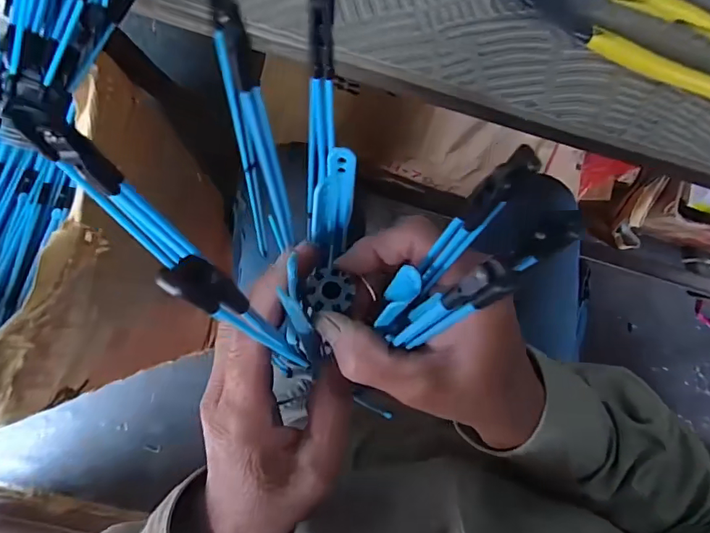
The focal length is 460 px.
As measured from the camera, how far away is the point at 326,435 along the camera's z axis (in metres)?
0.216

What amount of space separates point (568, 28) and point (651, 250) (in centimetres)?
90.9

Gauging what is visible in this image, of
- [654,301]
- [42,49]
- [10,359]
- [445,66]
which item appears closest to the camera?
[42,49]

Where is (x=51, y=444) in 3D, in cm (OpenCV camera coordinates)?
(-62.5, 36.9, 102.2)

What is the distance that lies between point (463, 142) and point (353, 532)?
71.3cm

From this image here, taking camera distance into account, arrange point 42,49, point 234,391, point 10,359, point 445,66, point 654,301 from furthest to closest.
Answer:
point 654,301 → point 10,359 → point 445,66 → point 42,49 → point 234,391

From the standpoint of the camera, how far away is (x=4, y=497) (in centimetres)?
100.0

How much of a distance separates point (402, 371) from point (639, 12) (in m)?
0.253

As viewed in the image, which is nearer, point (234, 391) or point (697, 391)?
point (234, 391)

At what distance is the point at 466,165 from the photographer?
2.739ft

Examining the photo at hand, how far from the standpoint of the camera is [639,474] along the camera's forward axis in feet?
0.793

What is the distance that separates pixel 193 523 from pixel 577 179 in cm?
84.4

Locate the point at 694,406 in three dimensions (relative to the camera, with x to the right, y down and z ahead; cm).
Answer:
(76.9, 31.4, 98.7)

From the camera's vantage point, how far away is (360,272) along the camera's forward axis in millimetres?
212

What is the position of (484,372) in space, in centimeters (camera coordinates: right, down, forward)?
(5.7, 4.5, 19.5)

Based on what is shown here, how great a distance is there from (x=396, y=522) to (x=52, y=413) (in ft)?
3.437

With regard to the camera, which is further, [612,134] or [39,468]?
[39,468]

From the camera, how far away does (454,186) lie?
34.15 inches

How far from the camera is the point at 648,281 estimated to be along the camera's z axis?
951mm

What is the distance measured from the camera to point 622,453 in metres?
0.242

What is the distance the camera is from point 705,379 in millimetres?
989

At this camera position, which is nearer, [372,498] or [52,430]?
[372,498]

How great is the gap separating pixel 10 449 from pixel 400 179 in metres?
0.968
